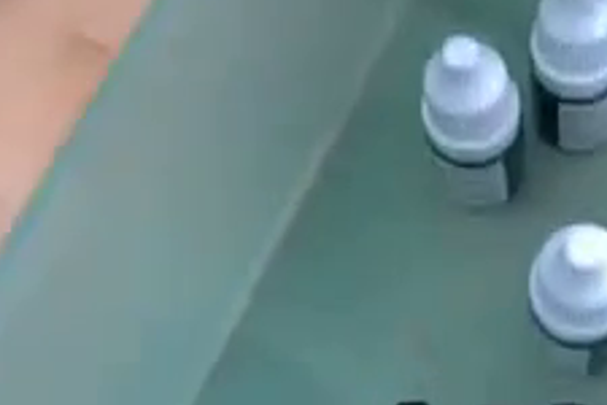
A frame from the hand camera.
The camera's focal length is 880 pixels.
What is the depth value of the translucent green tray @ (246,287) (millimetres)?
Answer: 192 mm.
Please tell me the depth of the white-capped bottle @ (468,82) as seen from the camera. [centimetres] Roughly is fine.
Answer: 15 cm.
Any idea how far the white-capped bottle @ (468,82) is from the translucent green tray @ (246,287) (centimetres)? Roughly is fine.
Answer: 7 cm.
